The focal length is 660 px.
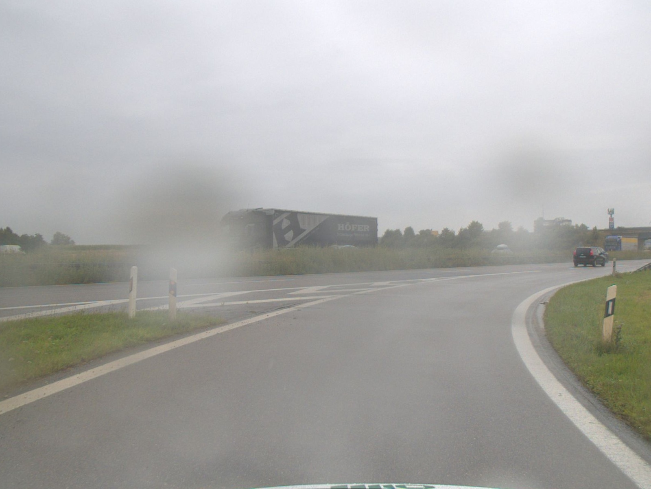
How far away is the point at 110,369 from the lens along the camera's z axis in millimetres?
7793

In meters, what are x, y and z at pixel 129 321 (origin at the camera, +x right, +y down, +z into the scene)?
(-3.45, 1.30, 11.72)

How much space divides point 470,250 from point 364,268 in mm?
18012

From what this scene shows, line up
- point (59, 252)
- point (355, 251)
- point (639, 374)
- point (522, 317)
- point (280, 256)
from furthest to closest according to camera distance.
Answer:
point (355, 251), point (280, 256), point (59, 252), point (522, 317), point (639, 374)

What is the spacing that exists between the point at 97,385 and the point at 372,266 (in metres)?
35.0

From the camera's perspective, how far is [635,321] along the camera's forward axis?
13.5m

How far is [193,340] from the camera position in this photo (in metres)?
10.0

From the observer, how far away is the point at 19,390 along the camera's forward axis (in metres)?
6.64

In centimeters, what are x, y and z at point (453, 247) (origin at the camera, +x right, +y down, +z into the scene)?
(1058, 26, 5407)

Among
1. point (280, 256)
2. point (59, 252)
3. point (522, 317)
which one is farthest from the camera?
point (280, 256)

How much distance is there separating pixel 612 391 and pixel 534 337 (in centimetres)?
406

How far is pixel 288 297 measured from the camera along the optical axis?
18094mm

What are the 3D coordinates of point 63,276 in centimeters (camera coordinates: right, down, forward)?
(-966, 111, 2460)

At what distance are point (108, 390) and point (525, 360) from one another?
5.31 metres

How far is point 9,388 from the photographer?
670cm

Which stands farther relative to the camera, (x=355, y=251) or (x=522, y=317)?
(x=355, y=251)

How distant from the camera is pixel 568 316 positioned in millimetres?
12954

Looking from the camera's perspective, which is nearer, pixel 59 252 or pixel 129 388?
pixel 129 388

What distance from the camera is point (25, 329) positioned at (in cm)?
1056

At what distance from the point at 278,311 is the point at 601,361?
24.9ft

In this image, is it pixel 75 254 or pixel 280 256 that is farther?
pixel 280 256

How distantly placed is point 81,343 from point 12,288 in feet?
50.2

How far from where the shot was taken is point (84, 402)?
20.2 feet
